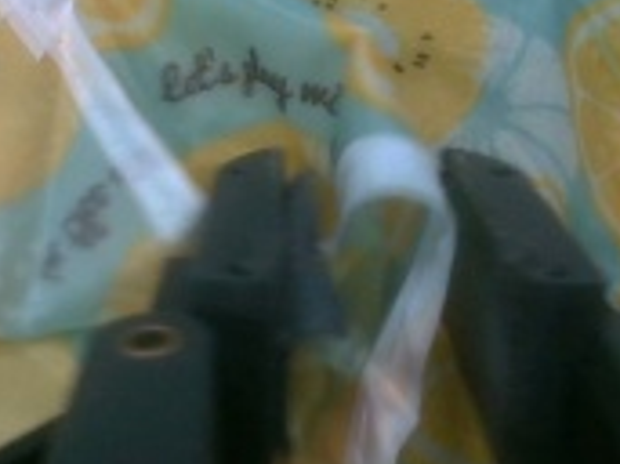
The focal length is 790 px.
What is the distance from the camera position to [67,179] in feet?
0.455

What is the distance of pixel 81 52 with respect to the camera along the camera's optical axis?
0.149 m

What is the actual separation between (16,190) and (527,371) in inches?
3.98

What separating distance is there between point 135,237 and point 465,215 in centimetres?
5.9

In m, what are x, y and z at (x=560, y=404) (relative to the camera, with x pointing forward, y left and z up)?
(0.076, -0.023, -0.016)

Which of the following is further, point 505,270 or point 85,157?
point 85,157

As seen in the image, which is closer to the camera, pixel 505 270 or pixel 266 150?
pixel 505 270

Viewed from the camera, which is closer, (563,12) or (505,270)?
(505,270)

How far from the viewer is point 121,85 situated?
14.2cm

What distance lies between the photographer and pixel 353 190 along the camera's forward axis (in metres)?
0.105

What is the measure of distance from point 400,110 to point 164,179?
40mm

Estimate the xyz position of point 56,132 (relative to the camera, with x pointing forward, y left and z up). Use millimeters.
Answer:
(144, 47, 19)

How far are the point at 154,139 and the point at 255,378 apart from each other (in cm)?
6.7

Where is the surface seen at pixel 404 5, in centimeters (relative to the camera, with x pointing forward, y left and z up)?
(13.7, -1.7, 4.0)

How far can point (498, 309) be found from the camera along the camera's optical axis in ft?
0.251

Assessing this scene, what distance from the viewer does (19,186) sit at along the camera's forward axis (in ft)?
0.465

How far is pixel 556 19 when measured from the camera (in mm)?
129

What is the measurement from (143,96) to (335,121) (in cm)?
3.9

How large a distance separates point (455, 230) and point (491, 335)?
18mm

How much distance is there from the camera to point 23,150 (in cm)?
14.5

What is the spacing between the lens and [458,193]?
0.094 metres
